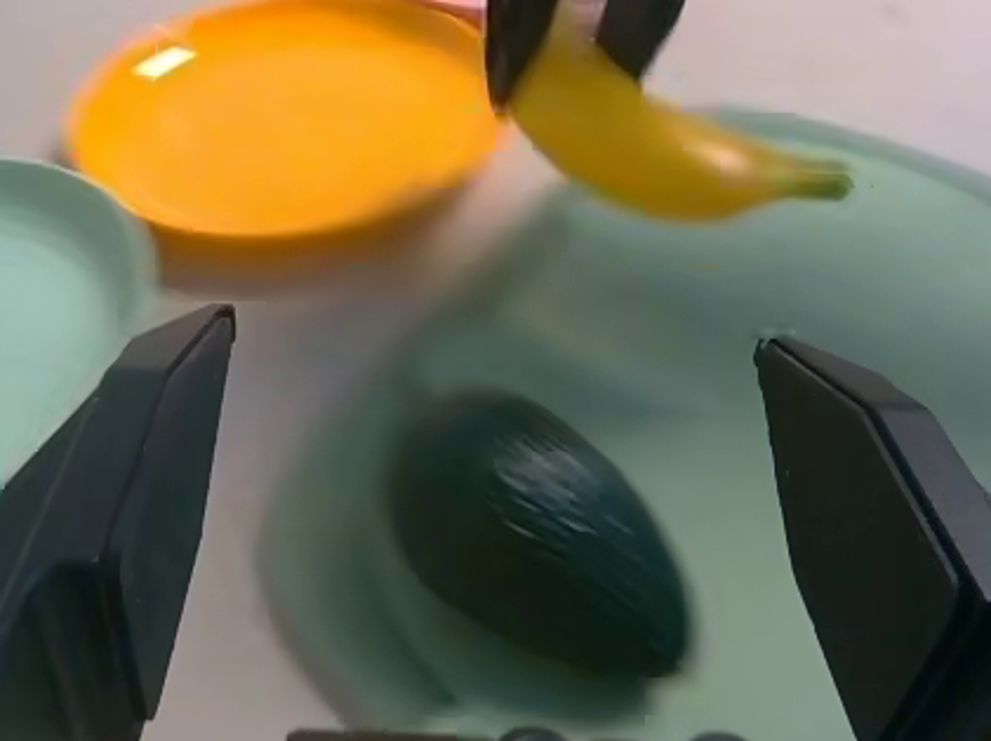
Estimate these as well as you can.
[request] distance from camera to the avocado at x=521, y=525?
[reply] 219 mm
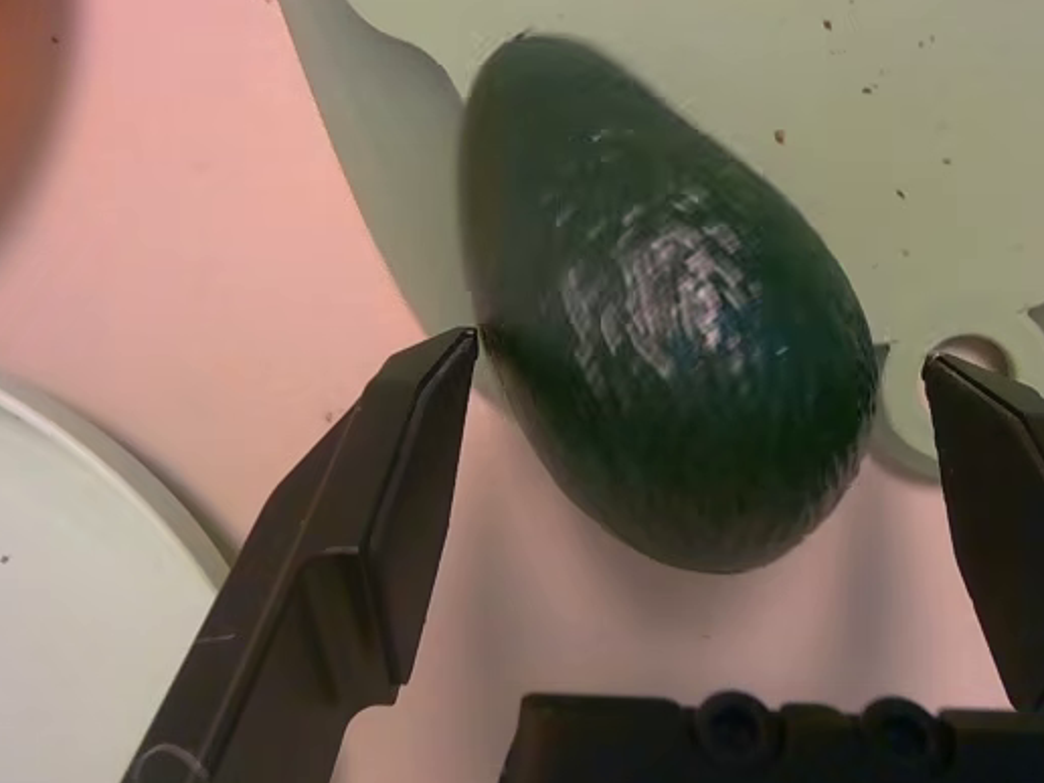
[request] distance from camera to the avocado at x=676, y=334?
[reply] 103 mm
